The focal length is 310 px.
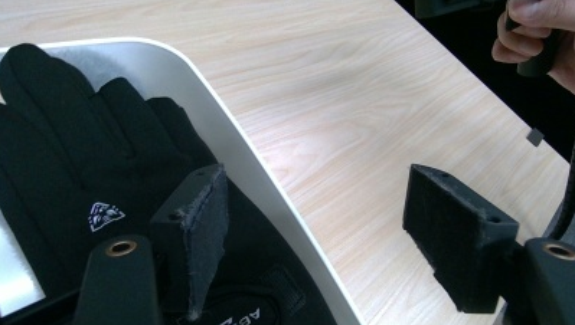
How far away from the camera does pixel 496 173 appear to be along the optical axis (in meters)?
0.427

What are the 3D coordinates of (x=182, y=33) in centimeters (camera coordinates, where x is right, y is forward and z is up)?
(-12.4, 37.1, 15.2)

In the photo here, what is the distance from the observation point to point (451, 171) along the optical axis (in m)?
0.397

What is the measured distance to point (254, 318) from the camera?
0.143 m

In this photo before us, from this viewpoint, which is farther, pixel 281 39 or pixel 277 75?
pixel 281 39

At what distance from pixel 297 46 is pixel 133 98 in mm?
304

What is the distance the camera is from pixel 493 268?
0.068 metres

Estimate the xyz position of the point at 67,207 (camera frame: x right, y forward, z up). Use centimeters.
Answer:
(-9.8, 13.9, -2.0)

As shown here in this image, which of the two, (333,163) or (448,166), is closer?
(333,163)

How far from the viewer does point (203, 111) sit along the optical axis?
0.727 ft

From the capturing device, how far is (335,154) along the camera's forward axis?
348 millimetres

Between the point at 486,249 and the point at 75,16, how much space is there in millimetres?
415

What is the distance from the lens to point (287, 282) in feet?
0.510

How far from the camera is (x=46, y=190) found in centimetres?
13.8

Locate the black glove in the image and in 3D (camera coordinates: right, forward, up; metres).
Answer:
(92,183), at (-0.093, 0.149, -0.010)

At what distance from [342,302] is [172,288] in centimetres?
12.2

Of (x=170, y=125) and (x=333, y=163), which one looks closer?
(x=170, y=125)

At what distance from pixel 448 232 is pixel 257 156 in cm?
13.2
